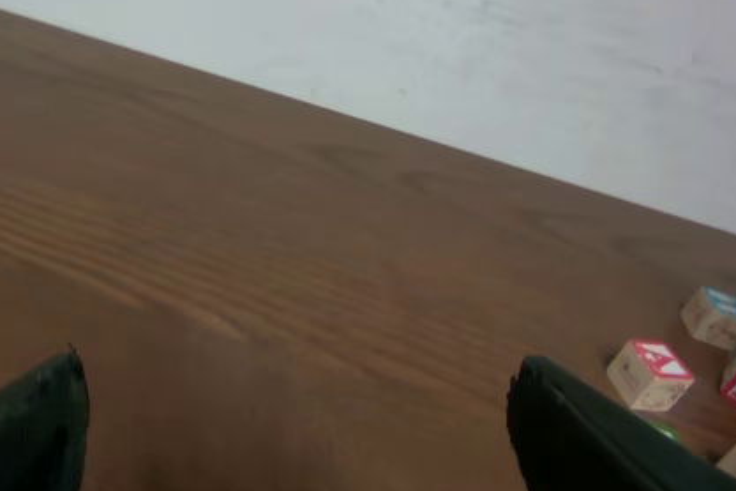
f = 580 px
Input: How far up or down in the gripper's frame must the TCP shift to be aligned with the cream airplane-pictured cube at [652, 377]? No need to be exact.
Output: down by 18 centimetres
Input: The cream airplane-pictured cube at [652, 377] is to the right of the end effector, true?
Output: yes
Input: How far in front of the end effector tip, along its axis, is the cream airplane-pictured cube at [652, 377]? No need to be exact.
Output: about 18 centimetres
